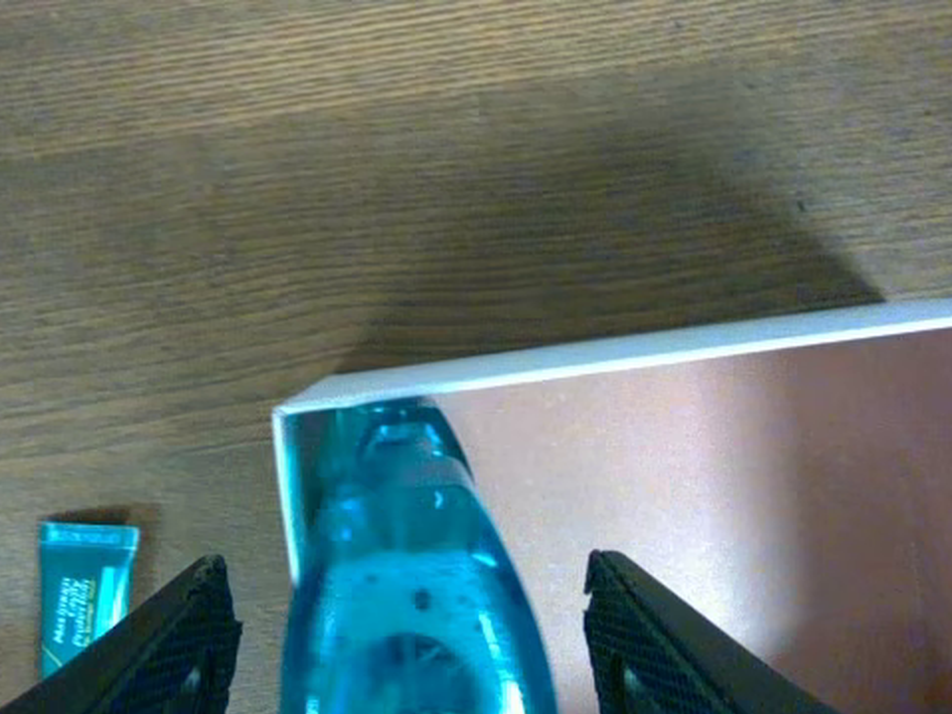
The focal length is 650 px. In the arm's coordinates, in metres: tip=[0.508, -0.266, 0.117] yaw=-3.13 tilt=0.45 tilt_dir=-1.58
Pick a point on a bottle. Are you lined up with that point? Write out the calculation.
Bottle: pixel (412, 643)
Spot straight below the gripper: (410, 588)
Gap right in the picture ≈ 0.000 m
Gap up in the picture ≈ 0.001 m
Picture right, in the arm's axes = (cos(yaw), sin(yaw)) = (cos(-3.13), sin(-3.13)) = (-1.000, -0.012)
Picture up, in the arm's axes = (-sin(yaw), cos(yaw)) = (0.012, -1.000)
Move = gap right * picture right + gap up * picture up = 0.000 * (-1.000, -0.012) + 0.001 * (0.012, -1.000) = (0.000, -0.001) m
Target = tip + move = (0.508, -0.266) + (0.000, -0.001) = (0.508, -0.267) m
Length of the move = sqrt(0.000^2 + (-0.001)^2) = 0.001 m
Lined up (within 0.02 m)? 0.001 < 0.02, so yes
